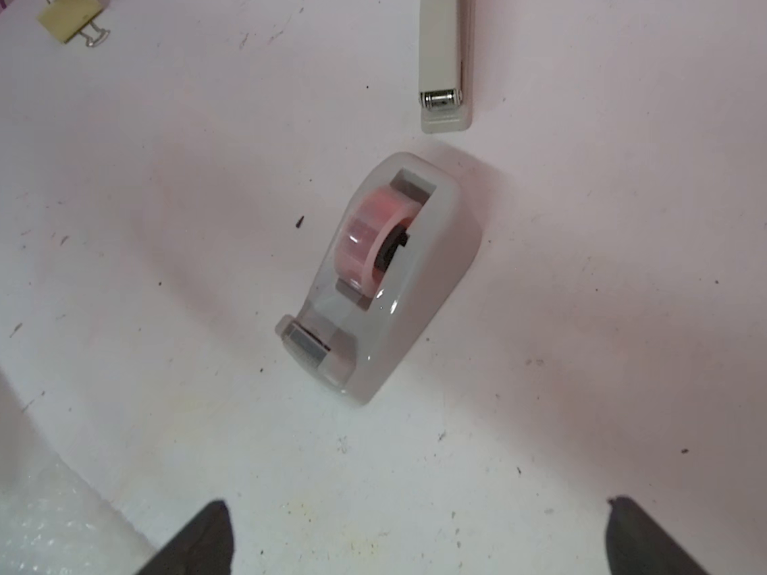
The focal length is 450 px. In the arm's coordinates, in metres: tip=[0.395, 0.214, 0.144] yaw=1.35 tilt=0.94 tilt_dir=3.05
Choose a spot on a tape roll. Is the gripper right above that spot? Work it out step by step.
Tape roll: at (379, 223)
Spot straight below the gripper: (477, 518)
Error right in the image ≈ -0.037 m
Error up in the image ≈ 0.115 m
Image right, in the arm's axes = (cos(yaw), sin(yaw)) = (cos(1.35), sin(1.35)) = (0.219, 0.976)
Image up, in the arm's axes = (-sin(yaw), cos(yaw)) = (-0.976, 0.219)
Move = error right × image right + error up × image up = -0.037 × (0.219, 0.976) + 0.115 × (-0.976, 0.219) = (-0.120, -0.011) m
Goal = tip + move = (0.395, 0.214) + (-0.120, -0.011) = (0.275, 0.203) m
Distance to move = √((-0.120)² + (-0.011)²) = 0.121 m
Lined up (within 0.02 m)? 0.121 ≥ 0.02, so no
